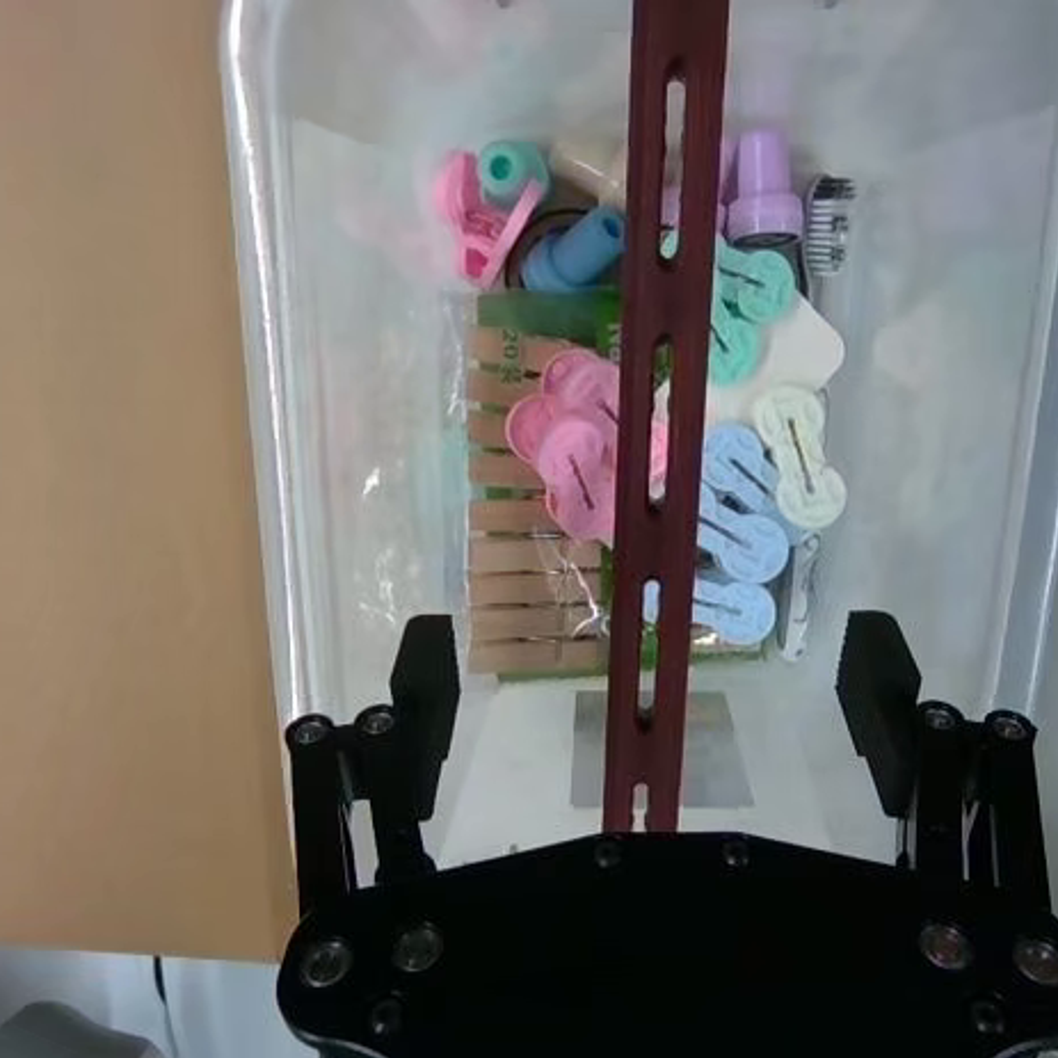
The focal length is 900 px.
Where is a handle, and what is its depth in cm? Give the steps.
Pixel: (670, 275)
Opposite edges: (619, 413), (705, 418)
Size in pixels = √((705 - 619)² + (418 - 413)²) = 86 px
Physical size ≈ 1.8 cm
Depth = focal length · physical size / size in pixels = 900 · 1.8 / 86 = 18.8 cm
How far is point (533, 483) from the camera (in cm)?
34.1
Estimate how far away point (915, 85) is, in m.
0.26
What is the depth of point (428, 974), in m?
0.11
